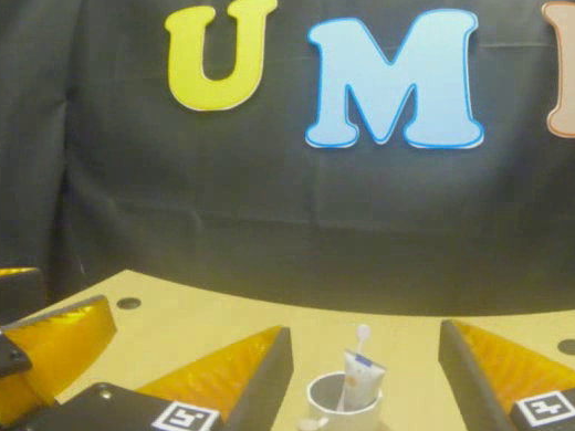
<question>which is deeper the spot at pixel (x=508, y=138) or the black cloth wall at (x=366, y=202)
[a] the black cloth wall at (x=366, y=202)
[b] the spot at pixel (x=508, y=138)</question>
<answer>[a] the black cloth wall at (x=366, y=202)</answer>
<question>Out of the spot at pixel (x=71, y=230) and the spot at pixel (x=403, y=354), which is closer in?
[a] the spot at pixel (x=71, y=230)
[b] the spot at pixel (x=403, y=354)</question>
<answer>[b] the spot at pixel (x=403, y=354)</answer>
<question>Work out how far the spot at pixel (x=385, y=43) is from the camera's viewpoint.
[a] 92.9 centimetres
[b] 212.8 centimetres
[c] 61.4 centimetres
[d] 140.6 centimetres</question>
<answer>[c] 61.4 centimetres</answer>
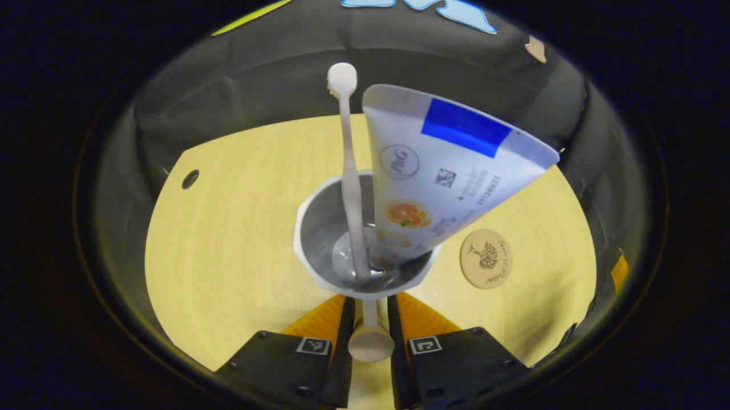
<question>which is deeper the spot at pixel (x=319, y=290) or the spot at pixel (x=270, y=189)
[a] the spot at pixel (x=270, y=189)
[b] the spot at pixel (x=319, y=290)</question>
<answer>[a] the spot at pixel (x=270, y=189)</answer>
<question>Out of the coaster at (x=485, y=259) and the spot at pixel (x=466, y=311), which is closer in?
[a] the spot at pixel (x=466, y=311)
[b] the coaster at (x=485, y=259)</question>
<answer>[a] the spot at pixel (x=466, y=311)</answer>
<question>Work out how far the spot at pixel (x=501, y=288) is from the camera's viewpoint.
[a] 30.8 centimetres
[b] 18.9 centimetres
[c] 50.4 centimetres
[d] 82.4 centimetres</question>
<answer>[b] 18.9 centimetres</answer>
